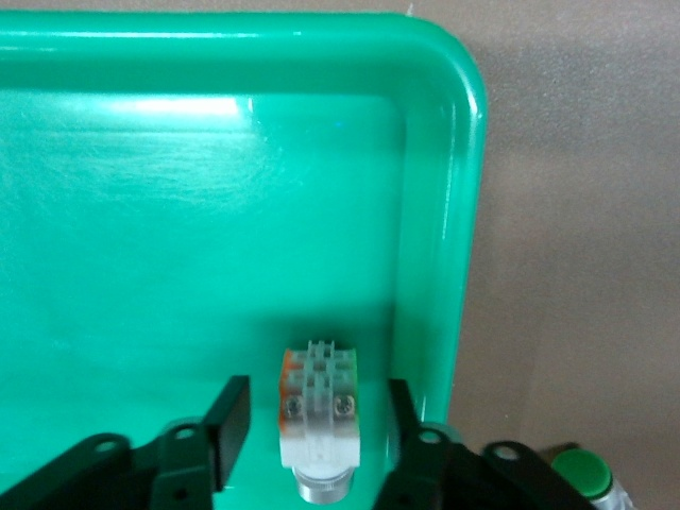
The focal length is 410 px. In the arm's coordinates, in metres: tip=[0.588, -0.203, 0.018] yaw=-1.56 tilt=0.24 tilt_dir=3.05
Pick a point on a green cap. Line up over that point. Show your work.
Green cap: at (581, 468)
Where the gripper would land: (317, 415)
Offset right in the picture ≈ 0.120 m
Offset up in the picture ≈ -0.044 m
Picture right, in the arm's axes = (cos(yaw), sin(yaw)) = (cos(-1.56), sin(-1.56)) = (0.011, -1.000)
Picture up, in the arm's axes = (-sin(yaw), cos(yaw)) = (1.000, 0.011)
Move = offset right × picture right + offset up × picture up = 0.120 × (0.011, -1.000) + (-0.044) × (1.000, 0.011) = (-0.043, -0.120) m
Goal = tip + move = (0.588, -0.203) + (-0.043, -0.120) = (0.545, -0.323) m
Length of the move = √((-0.043)² + (-0.120)²) = 0.127 m
Lined up to begin with (within 0.02 m)? 0.127 ≥ 0.02, so no
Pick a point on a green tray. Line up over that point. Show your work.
Green tray: at (232, 188)
Where the gripper would land: (317, 415)
Offset right in the picture ≈ -0.030 m
Offset up in the picture ≈ 0.087 m
Picture right, in the arm's axes = (cos(yaw), sin(yaw)) = (cos(-1.56), sin(-1.56)) = (0.011, -1.000)
Picture up, in the arm's axes = (-sin(yaw), cos(yaw)) = (1.000, 0.011)
Move = offset right × picture right + offset up × picture up = -0.030 × (0.011, -1.000) + 0.087 × (1.000, 0.011) = (0.087, 0.031) m
Goal = tip + move = (0.588, -0.203) + (0.087, 0.031) = (0.675, -0.172) m
Length of the move = √(0.087² + 0.031²) = 0.092 m
Lined up to begin with (within 0.02 m)? 0.092 ≥ 0.02, so no
